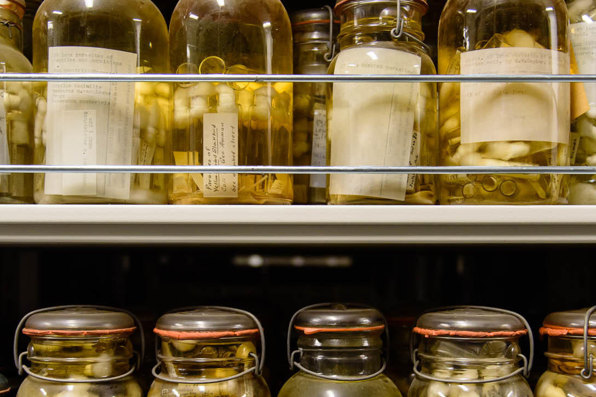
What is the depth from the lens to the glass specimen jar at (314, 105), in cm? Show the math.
Edge pixels: (312, 9), (314, 203)
Real span across the line of sight ≈ 23.0 cm
Apparent span = √((314 − 312)² + (203 − 9)²) = 194 px
Focal length ≈ 650 px
Depth = focal length × real span / apparent span = 650 × 23.0 / 194 = 77.1 cm
